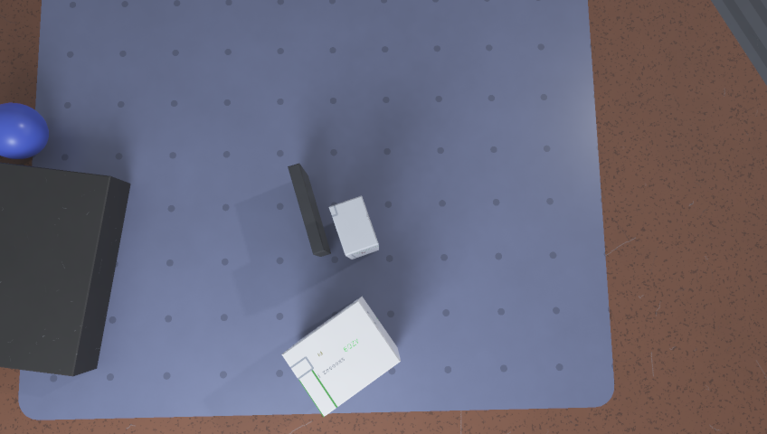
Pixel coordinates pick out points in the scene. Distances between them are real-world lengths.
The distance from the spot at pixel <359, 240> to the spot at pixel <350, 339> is 6.6 centimeters.
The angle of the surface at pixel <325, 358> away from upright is 90°.
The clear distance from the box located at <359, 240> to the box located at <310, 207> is 1.3 centimeters.
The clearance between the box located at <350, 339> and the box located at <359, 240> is 3.0 centimeters.
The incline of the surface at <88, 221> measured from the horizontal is 0°.
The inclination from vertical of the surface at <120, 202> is 0°.
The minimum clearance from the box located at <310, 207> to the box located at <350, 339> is 4.1 centimeters.
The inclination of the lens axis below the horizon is 83°.
